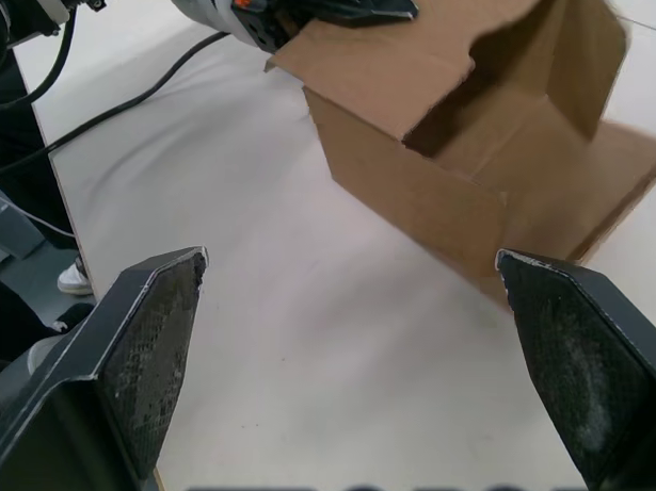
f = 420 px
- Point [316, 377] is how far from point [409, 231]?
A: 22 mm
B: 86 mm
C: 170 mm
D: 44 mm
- B: 86 mm
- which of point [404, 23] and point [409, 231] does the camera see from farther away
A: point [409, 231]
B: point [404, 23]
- A: point [409, 231]
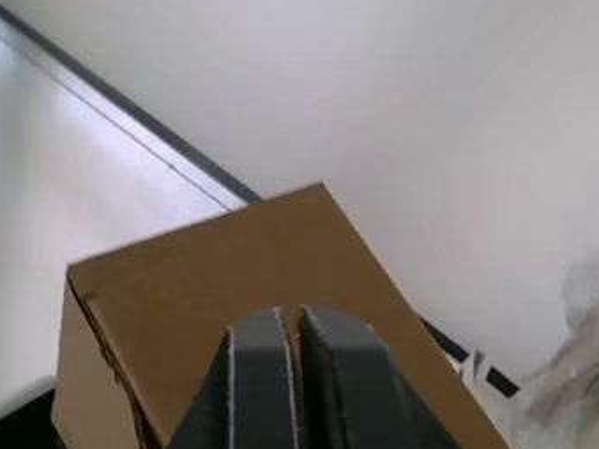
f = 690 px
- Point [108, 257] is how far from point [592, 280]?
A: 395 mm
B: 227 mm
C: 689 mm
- C: 689 mm
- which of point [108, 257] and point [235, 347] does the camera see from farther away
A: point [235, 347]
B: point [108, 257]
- B: point [108, 257]
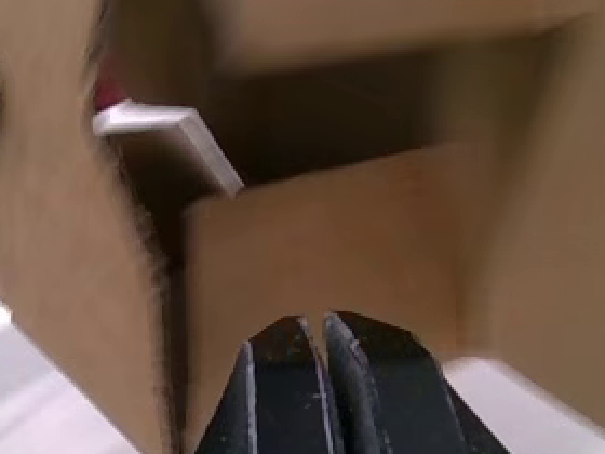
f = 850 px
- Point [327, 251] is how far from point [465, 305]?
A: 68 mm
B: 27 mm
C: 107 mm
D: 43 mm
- B: 27 mm
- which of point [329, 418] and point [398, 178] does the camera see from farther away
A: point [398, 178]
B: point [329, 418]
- A: point [398, 178]
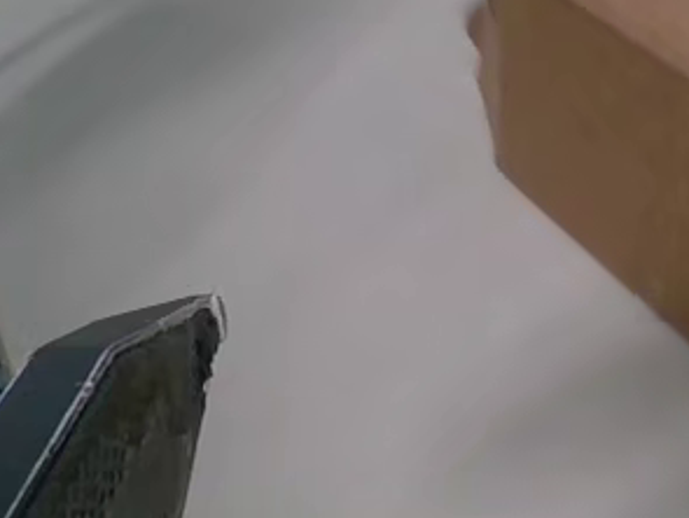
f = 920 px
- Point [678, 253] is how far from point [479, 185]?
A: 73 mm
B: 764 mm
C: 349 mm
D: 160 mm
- A: 73 mm
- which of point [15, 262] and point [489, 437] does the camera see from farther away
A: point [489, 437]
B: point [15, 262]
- B: point [15, 262]
